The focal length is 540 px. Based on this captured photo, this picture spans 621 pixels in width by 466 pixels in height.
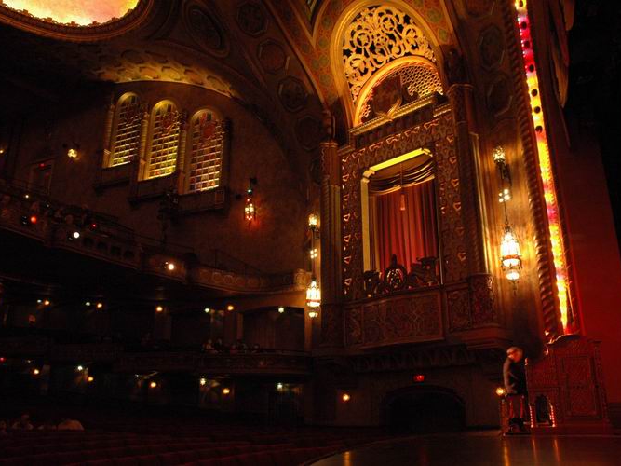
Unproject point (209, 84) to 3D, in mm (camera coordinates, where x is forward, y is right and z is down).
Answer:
(20338, -3846, -5627)

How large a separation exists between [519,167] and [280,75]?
25.6 ft

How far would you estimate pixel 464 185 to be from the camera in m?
12.5

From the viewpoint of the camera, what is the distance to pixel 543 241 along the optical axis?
304 inches

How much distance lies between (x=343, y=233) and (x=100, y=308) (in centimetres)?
1180

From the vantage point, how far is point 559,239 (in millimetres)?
7440

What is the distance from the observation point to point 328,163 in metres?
15.4

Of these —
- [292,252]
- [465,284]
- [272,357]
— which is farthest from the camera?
[292,252]

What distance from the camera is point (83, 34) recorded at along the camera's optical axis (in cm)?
1905

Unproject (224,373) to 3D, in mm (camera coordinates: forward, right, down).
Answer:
(15405, -2459, 4023)

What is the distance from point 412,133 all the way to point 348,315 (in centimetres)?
500

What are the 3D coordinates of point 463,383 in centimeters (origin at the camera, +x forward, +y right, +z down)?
(1251, 356, 351)

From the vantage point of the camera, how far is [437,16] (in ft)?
42.1

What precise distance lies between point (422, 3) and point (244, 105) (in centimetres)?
851

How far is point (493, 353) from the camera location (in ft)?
37.3

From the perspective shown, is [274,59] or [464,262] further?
[274,59]

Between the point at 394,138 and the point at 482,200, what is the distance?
324cm

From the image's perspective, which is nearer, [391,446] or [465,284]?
[391,446]

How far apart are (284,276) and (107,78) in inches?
491

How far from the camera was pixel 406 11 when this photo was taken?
43.9ft

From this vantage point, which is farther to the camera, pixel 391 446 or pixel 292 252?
pixel 292 252

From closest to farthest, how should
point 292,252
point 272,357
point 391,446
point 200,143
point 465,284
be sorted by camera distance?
1. point 391,446
2. point 465,284
3. point 272,357
4. point 292,252
5. point 200,143

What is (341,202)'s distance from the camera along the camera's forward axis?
49.8 ft
